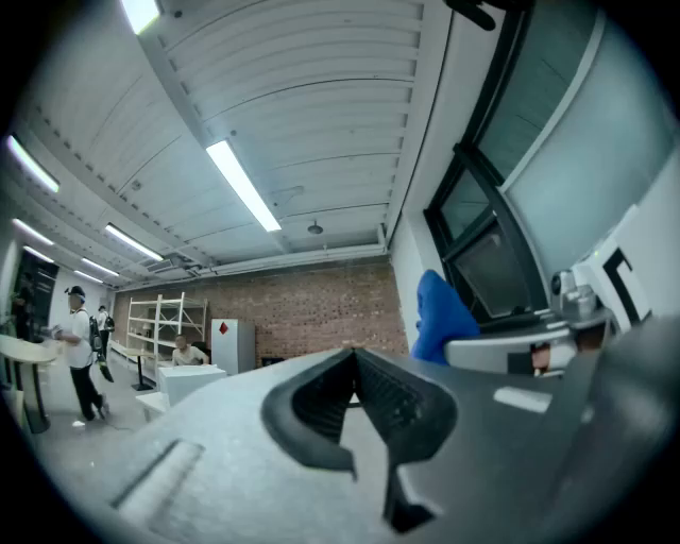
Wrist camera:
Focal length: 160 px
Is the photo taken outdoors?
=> No, it is taken indoors.
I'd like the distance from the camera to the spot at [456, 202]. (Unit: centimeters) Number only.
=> 134
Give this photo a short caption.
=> Gripper view of a workspace with a brick wall
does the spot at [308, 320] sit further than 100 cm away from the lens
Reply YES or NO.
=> YES.
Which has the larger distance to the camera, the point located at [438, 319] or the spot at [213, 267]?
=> spot at [213, 267]
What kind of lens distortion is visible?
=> Fisheye, with dark corners
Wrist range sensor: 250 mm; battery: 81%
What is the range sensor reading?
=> 250 mm
